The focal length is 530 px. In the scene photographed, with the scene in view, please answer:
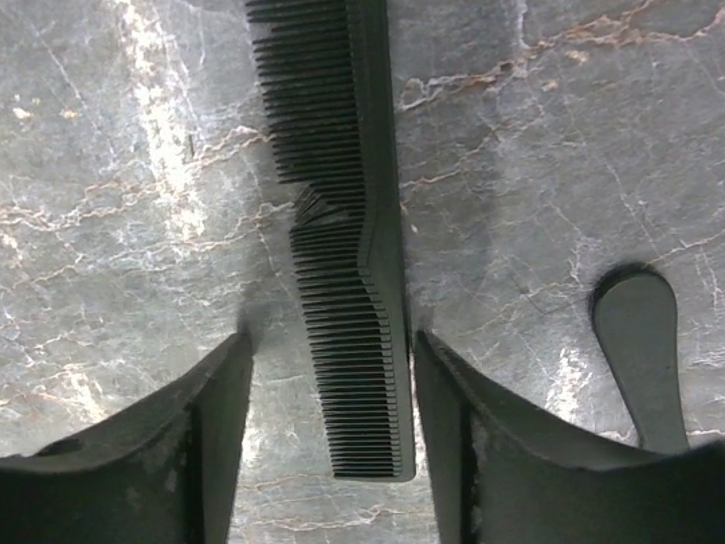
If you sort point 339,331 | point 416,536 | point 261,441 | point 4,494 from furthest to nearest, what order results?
1. point 416,536
2. point 261,441
3. point 339,331
4. point 4,494

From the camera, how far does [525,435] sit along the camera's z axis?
0.260 ft

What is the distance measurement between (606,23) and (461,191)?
0.044m

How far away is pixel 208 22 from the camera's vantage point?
103 mm

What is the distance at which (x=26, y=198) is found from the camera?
4.83 inches

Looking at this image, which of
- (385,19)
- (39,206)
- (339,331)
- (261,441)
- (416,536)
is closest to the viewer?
(385,19)

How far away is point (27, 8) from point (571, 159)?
11.9 centimetres

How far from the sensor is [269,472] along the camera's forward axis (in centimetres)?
18.5

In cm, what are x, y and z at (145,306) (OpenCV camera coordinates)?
(-6.0, 1.0, 14.2)

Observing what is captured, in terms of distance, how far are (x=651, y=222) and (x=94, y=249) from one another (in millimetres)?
140

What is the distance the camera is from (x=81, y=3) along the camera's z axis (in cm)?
10.0

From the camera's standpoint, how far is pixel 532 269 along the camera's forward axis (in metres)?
0.139

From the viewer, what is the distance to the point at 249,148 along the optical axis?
4.65 inches

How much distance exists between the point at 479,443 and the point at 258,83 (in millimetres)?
83

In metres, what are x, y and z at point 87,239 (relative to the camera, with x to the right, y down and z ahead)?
(-0.070, -0.008, 0.130)

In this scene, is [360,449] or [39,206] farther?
[360,449]

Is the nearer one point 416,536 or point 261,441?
point 261,441

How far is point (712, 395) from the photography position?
0.168m

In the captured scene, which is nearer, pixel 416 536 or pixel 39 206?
pixel 39 206

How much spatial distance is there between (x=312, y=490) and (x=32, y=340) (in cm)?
10.7

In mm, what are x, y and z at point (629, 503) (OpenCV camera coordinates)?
(23, 20, 46)

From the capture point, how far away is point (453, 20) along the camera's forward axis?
10.5 cm

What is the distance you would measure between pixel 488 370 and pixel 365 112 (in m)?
0.087
